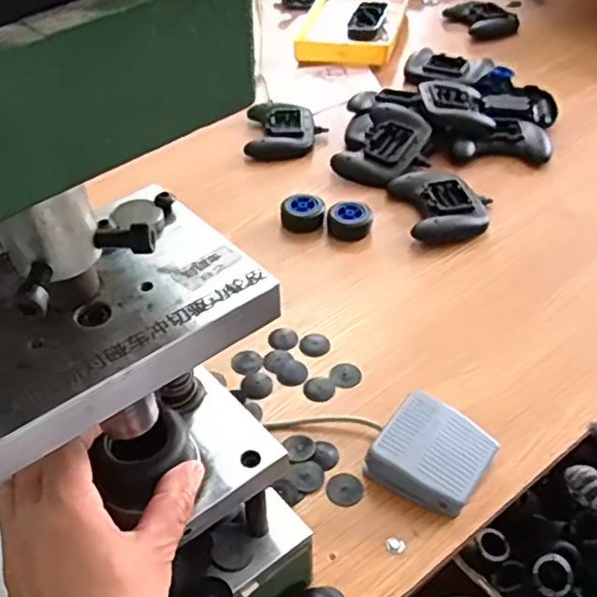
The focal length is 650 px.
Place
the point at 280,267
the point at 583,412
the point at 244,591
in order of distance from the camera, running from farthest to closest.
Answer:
the point at 280,267
the point at 583,412
the point at 244,591

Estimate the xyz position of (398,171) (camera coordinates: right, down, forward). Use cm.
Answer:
(12.7, -16.0, 87.7)

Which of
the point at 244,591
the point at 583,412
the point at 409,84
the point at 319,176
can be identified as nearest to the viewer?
the point at 244,591

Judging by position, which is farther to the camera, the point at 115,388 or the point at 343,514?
the point at 343,514

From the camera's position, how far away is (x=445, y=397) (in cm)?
61.7

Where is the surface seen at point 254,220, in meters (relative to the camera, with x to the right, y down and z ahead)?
(-0.058, -0.096, 0.841)

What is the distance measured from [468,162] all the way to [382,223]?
7.33 inches

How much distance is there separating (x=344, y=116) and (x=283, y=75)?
7.65 inches

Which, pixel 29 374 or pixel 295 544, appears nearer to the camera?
pixel 29 374

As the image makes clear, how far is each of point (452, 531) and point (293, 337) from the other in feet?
0.826

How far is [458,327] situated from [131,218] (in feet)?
1.526

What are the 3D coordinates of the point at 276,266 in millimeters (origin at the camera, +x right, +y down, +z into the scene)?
(-28, -34, 766)

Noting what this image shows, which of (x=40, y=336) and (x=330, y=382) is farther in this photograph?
(x=330, y=382)

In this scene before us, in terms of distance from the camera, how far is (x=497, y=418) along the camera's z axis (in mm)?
599

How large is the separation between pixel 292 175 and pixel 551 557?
0.587 m

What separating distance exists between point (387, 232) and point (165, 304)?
0.568m

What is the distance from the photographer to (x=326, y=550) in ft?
1.579

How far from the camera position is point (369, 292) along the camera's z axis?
0.723m

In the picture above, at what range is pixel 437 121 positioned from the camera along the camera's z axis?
36.85 inches

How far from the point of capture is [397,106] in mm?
946

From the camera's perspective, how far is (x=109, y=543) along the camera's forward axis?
0.839 feet

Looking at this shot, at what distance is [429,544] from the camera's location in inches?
19.29

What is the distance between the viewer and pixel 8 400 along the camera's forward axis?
0.732 ft
